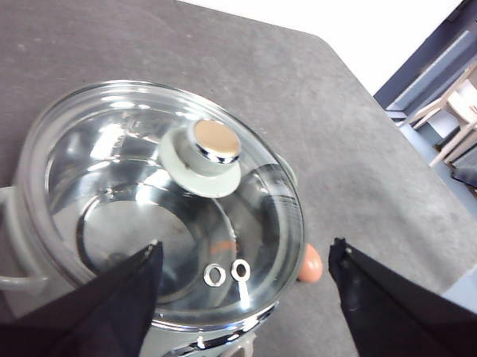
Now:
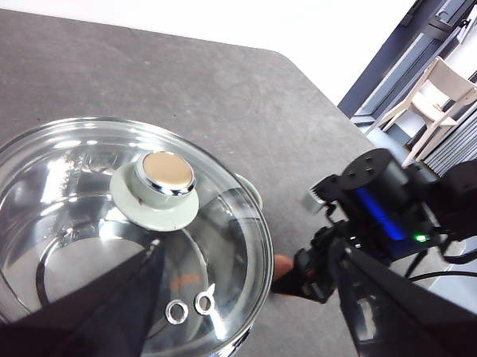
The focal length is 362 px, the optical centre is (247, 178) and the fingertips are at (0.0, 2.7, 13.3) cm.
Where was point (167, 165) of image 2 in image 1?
[216, 133]
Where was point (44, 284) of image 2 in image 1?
[83, 236]
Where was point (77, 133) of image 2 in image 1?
[128, 96]
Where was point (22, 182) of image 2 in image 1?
[77, 135]
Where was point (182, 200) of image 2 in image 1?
[226, 170]
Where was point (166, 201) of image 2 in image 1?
[211, 168]
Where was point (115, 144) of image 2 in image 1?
[163, 111]
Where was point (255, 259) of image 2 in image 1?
[288, 236]
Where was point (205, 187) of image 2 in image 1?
[242, 161]
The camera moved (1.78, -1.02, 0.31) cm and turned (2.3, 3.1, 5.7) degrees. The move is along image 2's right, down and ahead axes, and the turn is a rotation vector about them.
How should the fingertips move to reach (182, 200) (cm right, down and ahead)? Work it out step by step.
In image 1: (226, 170)
Lens distortion: small
Corrected for the turn = (226, 170) rotated by (-2.3, -3.1, -5.7) degrees = (206, 188)
Disparity in x = 206 - 182 = 24 px
Pixels from centre = 206 - 247 = -41 px
Depth = (focal length · move right - pixels from centre · move ahead) / disparity = (362 · 1.78 - (-41) · 0.31) / 24 = (644.36 - (-12.71)) / 24 = 657.07 / 24 = 27.4 cm
Right of the camera = (x - centre x) · depth / focal length = (182 - 247) · 27.4 / 362 = -4.9 cm
Down from the camera = (y - centre y) · depth / focal length = (200 - 178) · 27.4 / 362 = 1.7 cm
From the fingertips = (right, down, depth) - fingertips = (-4.9, 1.7, 27.4) - (0.0, 2.7, 13.3) = (-4.9, -1.0, 14.1) cm
Would closing now pinch that exact spot? no
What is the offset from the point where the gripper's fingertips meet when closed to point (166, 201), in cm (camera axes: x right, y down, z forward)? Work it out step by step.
In image 1: (211, 168)
Lens distortion: small
Corrected for the turn = (211, 168) rotated by (-2.3, -3.1, -5.7) degrees = (191, 187)
Disparity in x = 191 - 166 = 25 px
Pixels from centre = 191 - 247 = -56 px
Depth = (focal length · move right - pixels from centre · move ahead) / disparity = (362 · 1.78 - (-56) · 0.31) / 25 = (644.36 - (-17.36)) / 25 = 661.72 / 25 = 26.5 cm
Right of the camera = (x - centre x) · depth / focal length = (166 - 247) · 26.5 / 362 = -5.9 cm
Down from the camera = (y - centre y) · depth / focal length = (201 - 178) · 26.5 / 362 = 1.7 cm
From the fingertips = (right, down, depth) - fingertips = (-5.9, 1.7, 26.5) - (0.0, 2.7, 13.3) = (-5.9, -1.0, 13.2) cm
Would closing now pinch that exact spot? no
